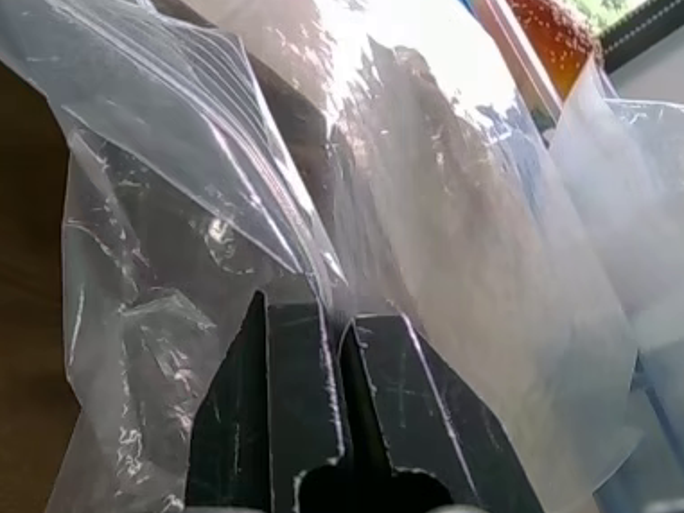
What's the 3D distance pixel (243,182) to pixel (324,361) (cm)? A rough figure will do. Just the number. 4
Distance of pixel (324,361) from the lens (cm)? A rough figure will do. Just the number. 8
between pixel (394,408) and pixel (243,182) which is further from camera pixel (243,182)
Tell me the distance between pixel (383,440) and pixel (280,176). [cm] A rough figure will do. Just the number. 6
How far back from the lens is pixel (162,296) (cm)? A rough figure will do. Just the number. 12
